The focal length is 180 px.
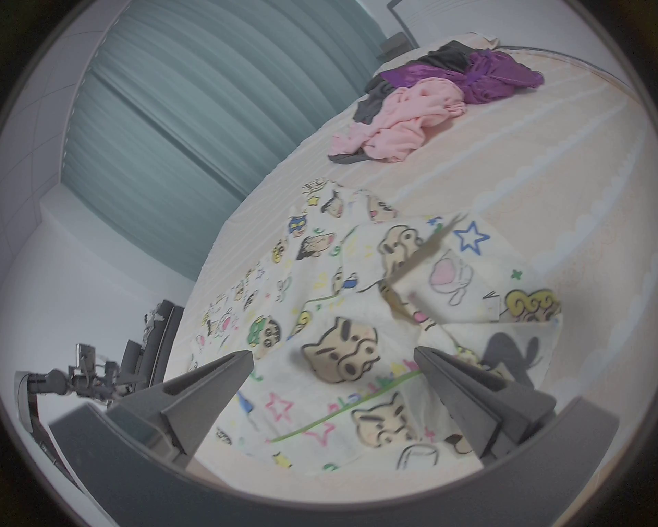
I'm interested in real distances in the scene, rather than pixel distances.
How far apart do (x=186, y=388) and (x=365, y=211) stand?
198mm

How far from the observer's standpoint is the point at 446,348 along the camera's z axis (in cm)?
8.9

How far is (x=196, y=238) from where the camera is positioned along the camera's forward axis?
1.668 metres

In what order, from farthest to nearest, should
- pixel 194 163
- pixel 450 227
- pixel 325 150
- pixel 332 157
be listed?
1. pixel 194 163
2. pixel 325 150
3. pixel 332 157
4. pixel 450 227

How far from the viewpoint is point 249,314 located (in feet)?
0.899

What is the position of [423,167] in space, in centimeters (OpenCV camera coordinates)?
(12.4, -12.6, 19.8)

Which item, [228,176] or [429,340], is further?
[228,176]

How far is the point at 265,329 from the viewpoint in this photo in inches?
8.21

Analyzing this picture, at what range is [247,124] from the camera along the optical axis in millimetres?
1047

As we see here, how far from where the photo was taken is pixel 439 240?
0.427 feet

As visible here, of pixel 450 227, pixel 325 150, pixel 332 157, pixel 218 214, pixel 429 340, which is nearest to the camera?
pixel 429 340

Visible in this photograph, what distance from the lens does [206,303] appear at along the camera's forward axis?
1.684 ft

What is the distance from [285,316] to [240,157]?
153.0 centimetres

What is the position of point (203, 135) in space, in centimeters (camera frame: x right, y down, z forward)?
(-99.5, -101.5, 102.5)

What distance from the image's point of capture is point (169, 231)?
1524 millimetres

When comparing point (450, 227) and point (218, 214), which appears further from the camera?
point (218, 214)

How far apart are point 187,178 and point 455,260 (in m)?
1.923

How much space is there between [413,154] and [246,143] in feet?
4.701

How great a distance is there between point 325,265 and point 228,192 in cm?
162.7

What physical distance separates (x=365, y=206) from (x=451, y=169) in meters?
0.114

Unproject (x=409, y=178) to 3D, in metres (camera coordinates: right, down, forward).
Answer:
(0.103, -0.109, 0.204)

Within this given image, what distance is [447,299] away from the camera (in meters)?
0.111

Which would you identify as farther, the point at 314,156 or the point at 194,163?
the point at 194,163
